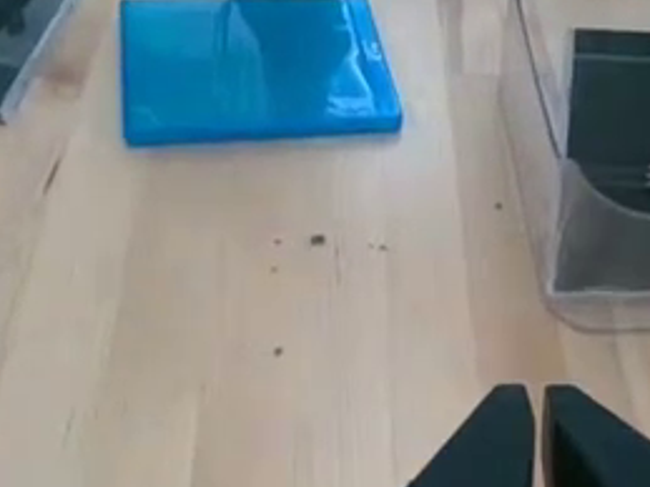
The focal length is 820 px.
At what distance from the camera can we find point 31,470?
37.8 centimetres

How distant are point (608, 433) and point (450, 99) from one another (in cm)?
49.6

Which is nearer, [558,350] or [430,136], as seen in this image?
[558,350]

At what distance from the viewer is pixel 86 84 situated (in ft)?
1.81

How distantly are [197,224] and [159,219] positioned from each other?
0.069 ft

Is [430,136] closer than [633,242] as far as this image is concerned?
No

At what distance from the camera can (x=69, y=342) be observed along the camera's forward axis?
1.392ft

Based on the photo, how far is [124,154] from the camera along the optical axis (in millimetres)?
512

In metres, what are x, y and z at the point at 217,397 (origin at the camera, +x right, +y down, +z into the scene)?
(-0.051, 0.076, 0.405)

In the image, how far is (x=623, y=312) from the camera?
0.45 m

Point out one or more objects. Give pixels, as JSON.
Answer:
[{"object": "clear plastic tub", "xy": [575, 269]}]

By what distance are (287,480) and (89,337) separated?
128mm

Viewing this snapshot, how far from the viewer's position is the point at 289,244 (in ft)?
1.55

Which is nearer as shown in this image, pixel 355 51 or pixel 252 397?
pixel 252 397

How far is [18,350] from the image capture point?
0.42 meters

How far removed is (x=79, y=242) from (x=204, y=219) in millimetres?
68

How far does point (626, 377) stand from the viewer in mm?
419

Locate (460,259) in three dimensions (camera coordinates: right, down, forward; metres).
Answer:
(0.080, 0.010, 0.470)
